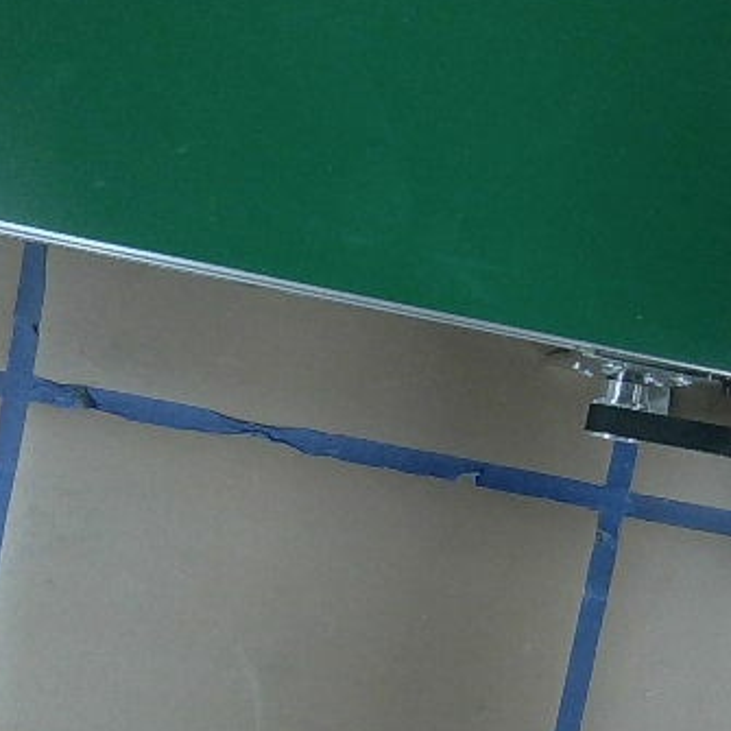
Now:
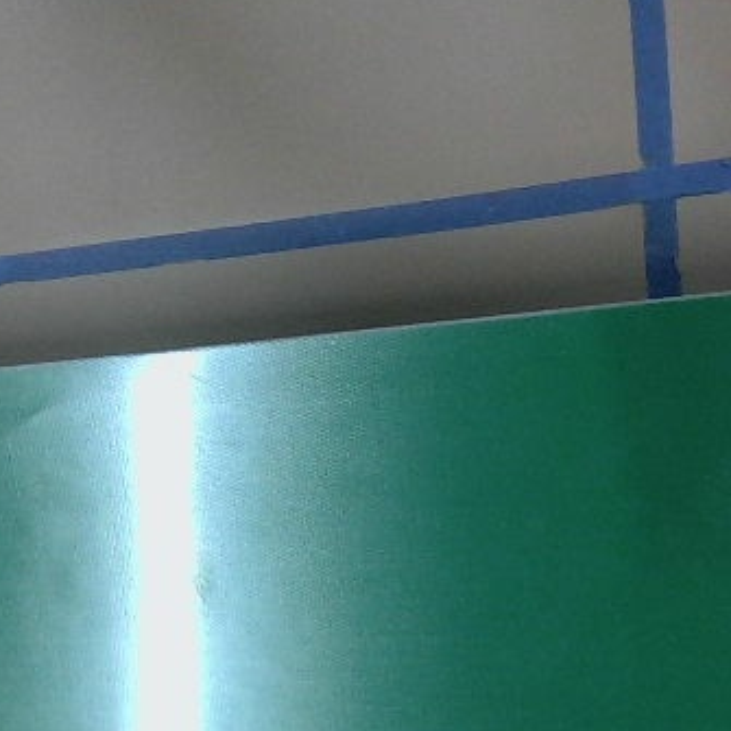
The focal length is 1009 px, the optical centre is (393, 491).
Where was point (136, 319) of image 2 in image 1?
out of view
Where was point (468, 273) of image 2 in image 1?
out of view
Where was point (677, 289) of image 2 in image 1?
out of view
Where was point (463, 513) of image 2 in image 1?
out of view
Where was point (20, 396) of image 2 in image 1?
out of view
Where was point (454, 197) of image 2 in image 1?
out of view
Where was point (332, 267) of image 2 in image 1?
out of view
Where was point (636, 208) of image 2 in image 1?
out of view
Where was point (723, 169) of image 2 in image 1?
out of view
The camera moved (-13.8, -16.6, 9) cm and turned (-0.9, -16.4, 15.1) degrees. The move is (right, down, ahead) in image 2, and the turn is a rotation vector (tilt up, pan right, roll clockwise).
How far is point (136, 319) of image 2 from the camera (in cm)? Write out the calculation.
Same point in image 1: out of view, so can't triangulate
Estimated depth ≈ 34.6 cm
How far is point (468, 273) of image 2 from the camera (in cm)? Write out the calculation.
Same point in image 1: out of view, so can't triangulate
Estimated depth ≈ 32.1 cm
